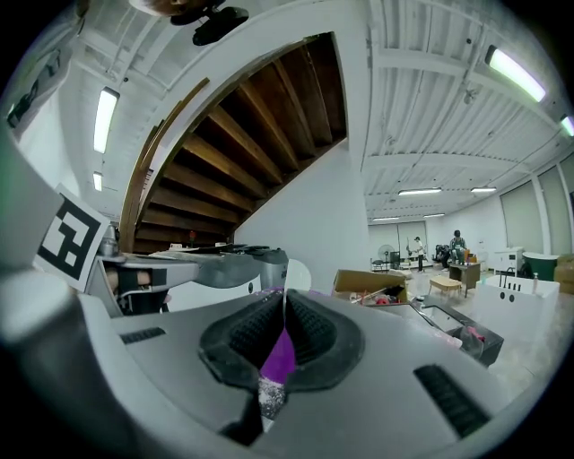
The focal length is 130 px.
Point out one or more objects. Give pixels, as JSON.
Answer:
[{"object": "spoon", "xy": [296, 275]}]

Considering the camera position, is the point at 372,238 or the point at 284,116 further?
the point at 372,238

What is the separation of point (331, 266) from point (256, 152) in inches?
57.00

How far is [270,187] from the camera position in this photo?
176.3 cm

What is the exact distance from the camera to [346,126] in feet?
4.28

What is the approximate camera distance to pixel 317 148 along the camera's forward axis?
1582mm

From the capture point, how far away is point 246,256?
64.5 centimetres

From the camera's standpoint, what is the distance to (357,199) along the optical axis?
1.47 metres

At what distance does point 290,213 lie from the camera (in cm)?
168.4

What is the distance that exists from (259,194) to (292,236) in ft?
2.17

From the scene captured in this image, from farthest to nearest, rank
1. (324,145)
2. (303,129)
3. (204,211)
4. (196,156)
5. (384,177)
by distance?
1. (384,177)
2. (324,145)
3. (204,211)
4. (303,129)
5. (196,156)

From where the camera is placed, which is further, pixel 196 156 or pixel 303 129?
pixel 303 129

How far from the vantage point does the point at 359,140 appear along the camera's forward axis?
4.495 ft

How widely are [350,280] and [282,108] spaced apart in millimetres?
1484

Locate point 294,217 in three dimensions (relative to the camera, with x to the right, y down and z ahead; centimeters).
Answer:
(10.1, -9.6, 166.4)

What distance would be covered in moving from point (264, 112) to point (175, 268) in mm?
1187

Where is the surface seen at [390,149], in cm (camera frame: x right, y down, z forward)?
(167.4, -122.1, 169.4)

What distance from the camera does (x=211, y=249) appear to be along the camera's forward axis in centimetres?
61.4
